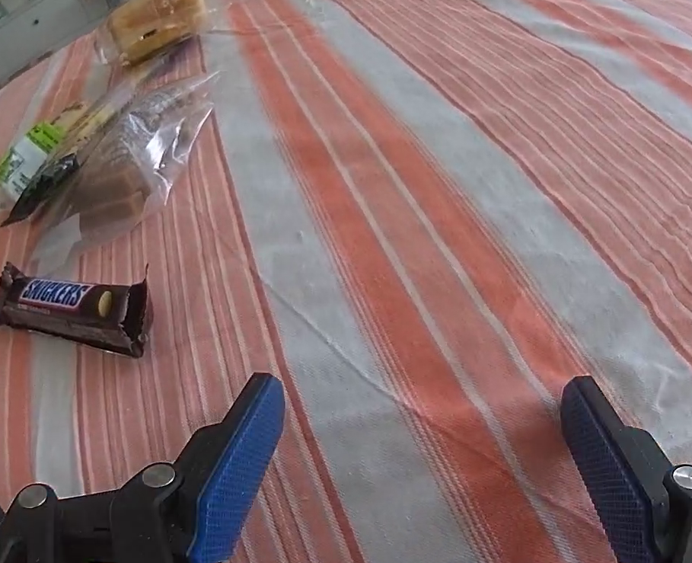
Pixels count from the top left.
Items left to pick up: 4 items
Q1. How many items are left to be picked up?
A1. 4 items

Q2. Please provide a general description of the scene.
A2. Several packaged food items lie toward the left side of a fabric-covered surface, including a chocolate bar and items in clear plastic wrapping. Most of the remaining surface is bare. Two gripper fingers with blue pads extend into the view from the bottom edge.

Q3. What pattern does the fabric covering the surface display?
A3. Stripes

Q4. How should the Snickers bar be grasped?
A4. Grip it gently across the middle of its wrapper so that the bar inside is not crushed.

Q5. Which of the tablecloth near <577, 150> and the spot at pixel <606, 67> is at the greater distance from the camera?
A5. The spot at pixel <606, 67>, it's more distant.

